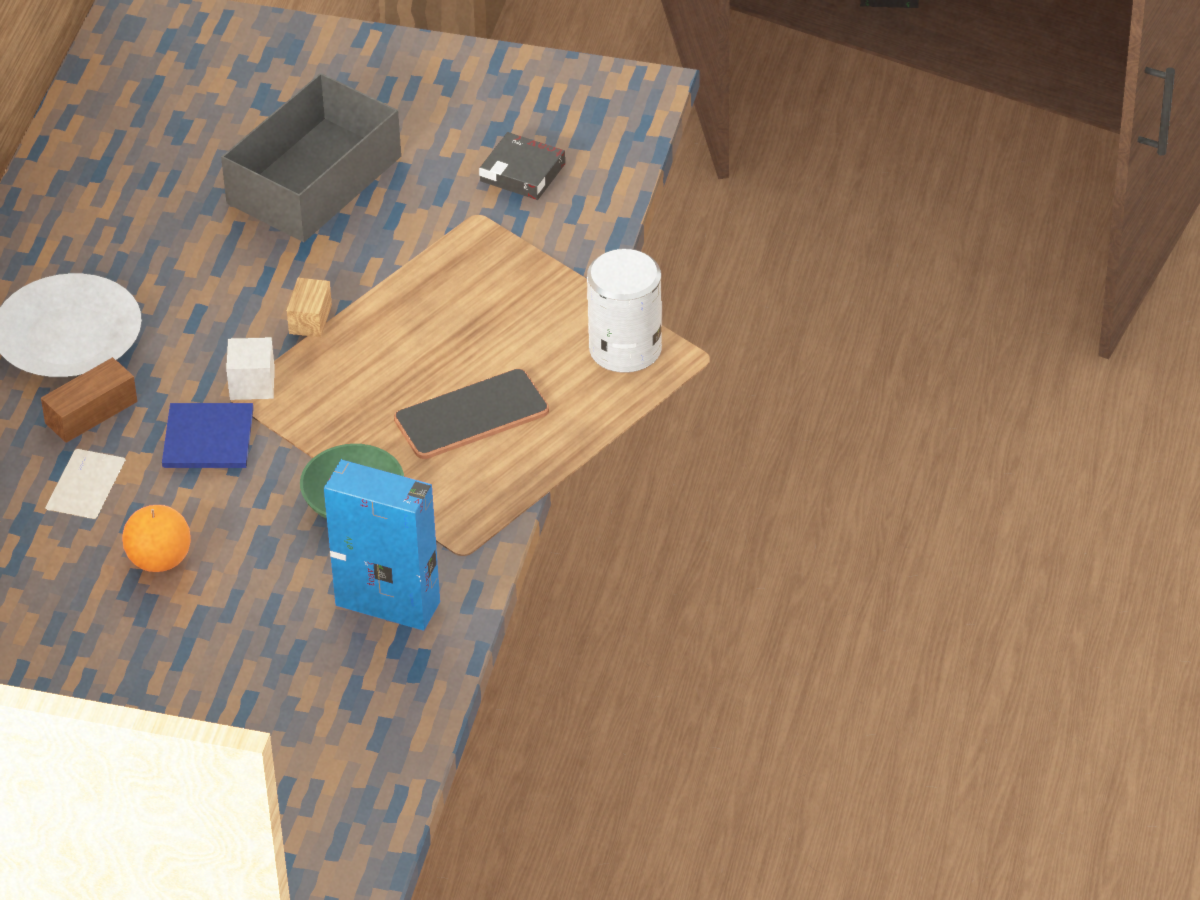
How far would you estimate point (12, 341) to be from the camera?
412.4cm

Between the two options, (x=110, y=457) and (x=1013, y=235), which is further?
(x=1013, y=235)

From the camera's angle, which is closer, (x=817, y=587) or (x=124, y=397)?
(x=124, y=397)

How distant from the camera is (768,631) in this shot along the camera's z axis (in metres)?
4.696

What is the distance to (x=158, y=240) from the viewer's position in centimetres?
424.4

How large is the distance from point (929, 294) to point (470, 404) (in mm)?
1183

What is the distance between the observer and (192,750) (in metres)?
3.032

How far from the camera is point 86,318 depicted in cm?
415.7

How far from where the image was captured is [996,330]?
5.040 metres

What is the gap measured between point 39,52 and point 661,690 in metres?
1.014

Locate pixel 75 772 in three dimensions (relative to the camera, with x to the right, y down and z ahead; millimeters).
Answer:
(-403, 248, 3089)

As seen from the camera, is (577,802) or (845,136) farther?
(845,136)

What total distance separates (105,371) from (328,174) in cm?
34.2

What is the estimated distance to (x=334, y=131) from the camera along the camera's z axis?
4355 mm

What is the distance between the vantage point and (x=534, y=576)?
4764 millimetres

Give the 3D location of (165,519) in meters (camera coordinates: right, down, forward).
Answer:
(-0.419, 0.067, 3.880)

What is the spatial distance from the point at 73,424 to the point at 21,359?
0.384 feet
